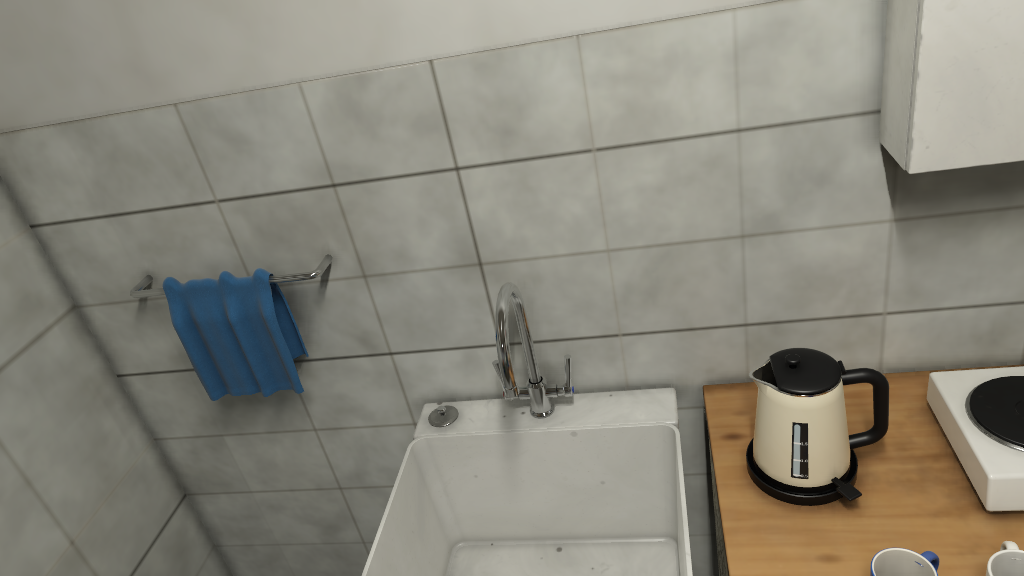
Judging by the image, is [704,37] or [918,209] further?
[918,209]

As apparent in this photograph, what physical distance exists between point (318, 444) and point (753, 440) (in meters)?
1.02

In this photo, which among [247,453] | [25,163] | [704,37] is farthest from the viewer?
[247,453]

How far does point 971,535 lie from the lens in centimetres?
110.0

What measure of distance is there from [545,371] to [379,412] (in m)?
0.41

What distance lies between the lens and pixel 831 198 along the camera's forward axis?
1.27 meters

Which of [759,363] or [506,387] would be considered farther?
[759,363]

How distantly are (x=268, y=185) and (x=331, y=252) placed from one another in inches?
6.96

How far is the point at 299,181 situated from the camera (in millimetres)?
1392

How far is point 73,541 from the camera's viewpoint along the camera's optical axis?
156.5cm

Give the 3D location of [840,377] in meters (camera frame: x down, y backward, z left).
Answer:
(0.141, -1.139, -0.516)

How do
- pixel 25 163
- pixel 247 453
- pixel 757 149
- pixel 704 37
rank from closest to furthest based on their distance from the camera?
pixel 704 37 → pixel 757 149 → pixel 25 163 → pixel 247 453

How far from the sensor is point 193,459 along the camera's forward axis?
1.85 metres

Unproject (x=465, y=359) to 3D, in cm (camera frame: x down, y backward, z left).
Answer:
(15.4, -156.5, 10.0)

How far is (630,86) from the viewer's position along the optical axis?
1.22 metres

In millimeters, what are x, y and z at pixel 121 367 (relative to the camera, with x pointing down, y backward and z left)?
(188, -1714, 923)

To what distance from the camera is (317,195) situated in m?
1.40

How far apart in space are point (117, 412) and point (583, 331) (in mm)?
1128

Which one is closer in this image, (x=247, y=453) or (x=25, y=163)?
(x=25, y=163)

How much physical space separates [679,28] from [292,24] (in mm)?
649

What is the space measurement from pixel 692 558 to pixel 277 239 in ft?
4.08

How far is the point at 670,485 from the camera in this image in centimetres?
150.0

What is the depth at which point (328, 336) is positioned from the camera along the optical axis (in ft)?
5.19
